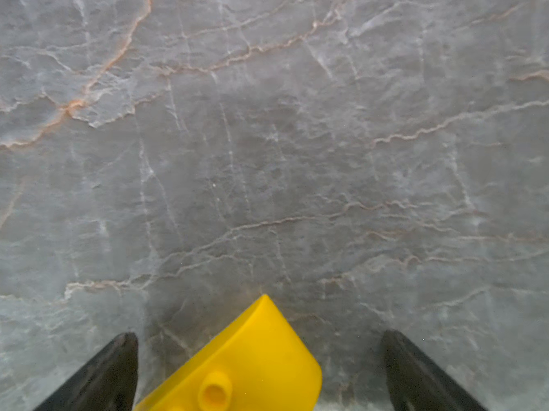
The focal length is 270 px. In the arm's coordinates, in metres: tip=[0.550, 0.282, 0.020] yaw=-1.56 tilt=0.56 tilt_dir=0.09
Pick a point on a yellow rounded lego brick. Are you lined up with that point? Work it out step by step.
Yellow rounded lego brick: at (238, 379)
Going straight down, the gripper lands at: (263, 347)
Offset right in the picture ~ -0.007 m
Offset up in the picture ~ -0.004 m
Picture right, in the arm's axes = (cos(yaw), sin(yaw)) = (cos(-1.56), sin(-1.56)) = (0.011, -1.000)
Picture up, in the arm's axes = (-sin(yaw), cos(yaw)) = (1.000, 0.011)
Move = offset right * picture right + offset up * picture up = -0.007 * (0.011, -1.000) + (-0.004) * (1.000, 0.011) = (-0.004, 0.007) m
Target = tip + move = (0.550, 0.282) + (-0.004, 0.007) = (0.546, 0.289) m
Distance to move = sqrt((-0.004)**2 + 0.007**2) = 0.008 m
Lined up (within 0.02 m)? 0.008 < 0.02, so yes
